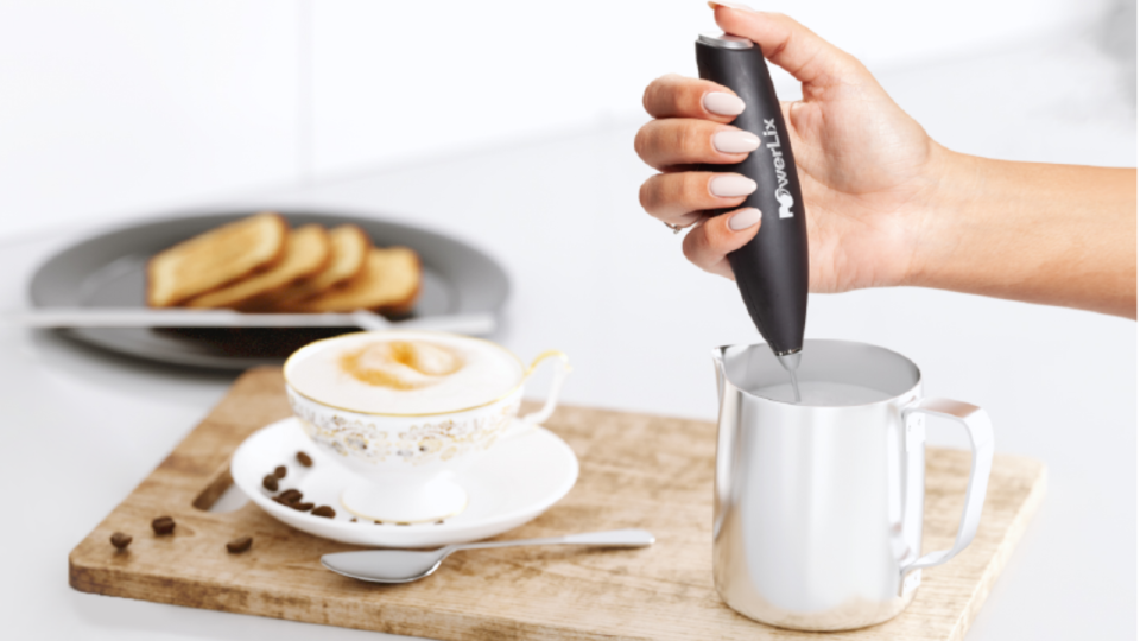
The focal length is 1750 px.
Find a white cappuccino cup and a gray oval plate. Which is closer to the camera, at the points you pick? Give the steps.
White cappuccino cup: at (409, 413), depth ≈ 72.4 cm
Gray oval plate: at (244, 347), depth ≈ 97.2 cm
Compare the depths: 72.4 < 97.2
Closer to the camera: white cappuccino cup
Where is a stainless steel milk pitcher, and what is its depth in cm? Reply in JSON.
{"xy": [829, 488], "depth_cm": 66.6}
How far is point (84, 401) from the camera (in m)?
0.934
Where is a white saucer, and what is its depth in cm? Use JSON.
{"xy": [485, 484], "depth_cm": 79.7}
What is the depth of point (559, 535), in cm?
75.8
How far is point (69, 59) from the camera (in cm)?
132.0
